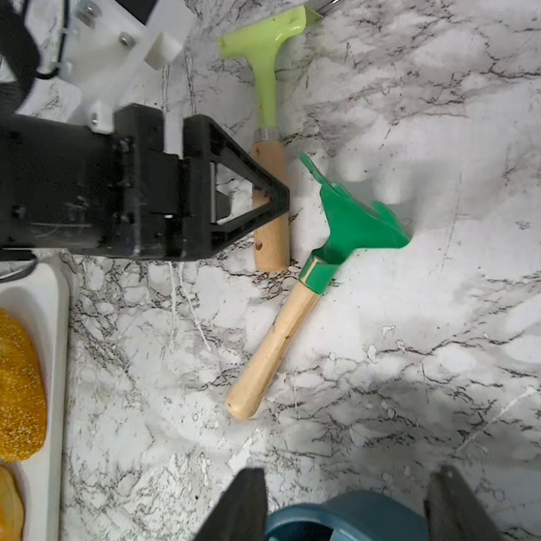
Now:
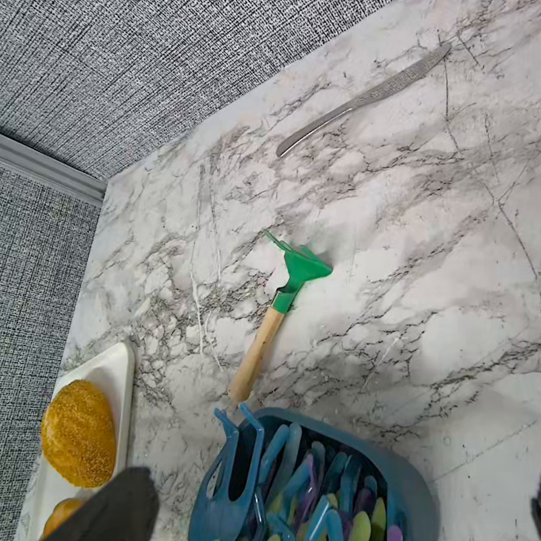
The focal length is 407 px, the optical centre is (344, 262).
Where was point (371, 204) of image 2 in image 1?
[496, 138]
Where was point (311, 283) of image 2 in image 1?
[369, 252]
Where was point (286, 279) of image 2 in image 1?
[324, 237]
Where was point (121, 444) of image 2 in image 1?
[54, 407]
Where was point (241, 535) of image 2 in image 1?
out of view
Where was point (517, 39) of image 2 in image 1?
out of view
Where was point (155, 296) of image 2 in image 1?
hidden
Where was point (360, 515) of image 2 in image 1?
out of view
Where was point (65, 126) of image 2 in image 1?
out of view
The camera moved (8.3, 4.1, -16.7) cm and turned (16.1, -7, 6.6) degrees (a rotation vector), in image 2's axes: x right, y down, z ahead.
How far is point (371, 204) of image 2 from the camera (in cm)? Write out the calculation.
In image 1: (496, 138)
Lens distortion: small, but non-square pixels can throw off triangulation
Depth by eye ≈ 39.5 cm
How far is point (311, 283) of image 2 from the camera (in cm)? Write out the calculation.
In image 1: (369, 252)
Lens distortion: small
Corrected for the turn = (369, 252) rotated by (-16.1, 7, -6.6) degrees = (427, 363)
Parallax in x = 427 − 311 = 116 px
Pixels from centre = 427 − 344 = 83 px
Depth = (focal length × move right − pixels from centre × move ahead) ÷ parallax = (407 × 8.3 − 83 × (-16.7)) ÷ 116 = (3378.1 − (-1386.1)) ÷ 116 = 4764.2 ÷ 116 = 41.1 cm
